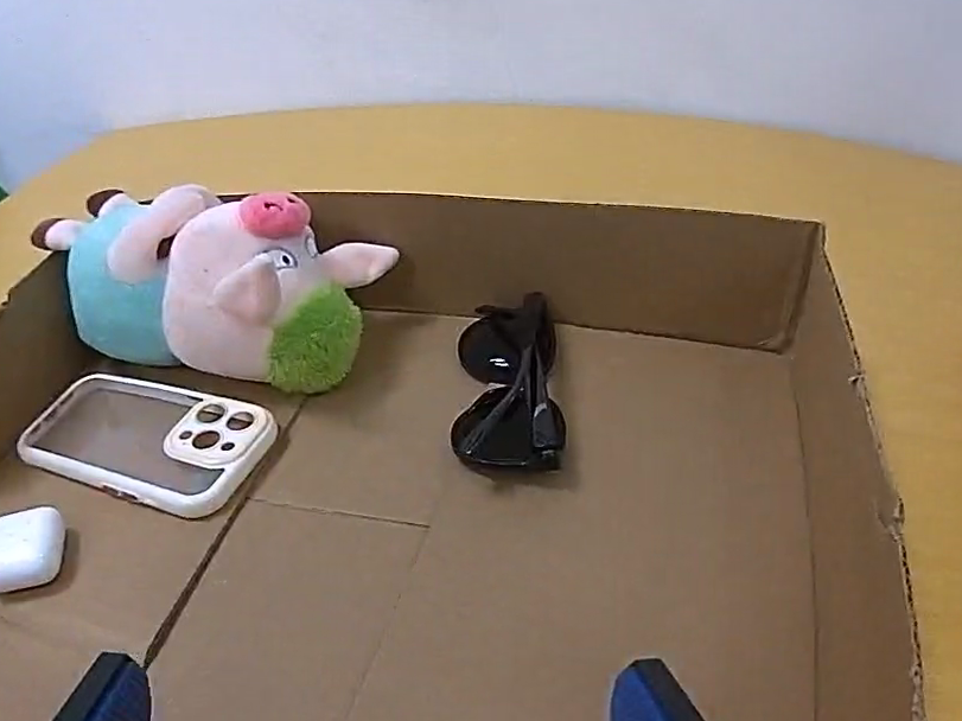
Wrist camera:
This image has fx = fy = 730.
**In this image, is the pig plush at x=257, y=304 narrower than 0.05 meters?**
no

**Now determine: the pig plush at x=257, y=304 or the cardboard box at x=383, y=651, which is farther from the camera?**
the pig plush

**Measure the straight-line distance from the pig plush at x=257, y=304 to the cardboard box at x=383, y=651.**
16.6 centimeters

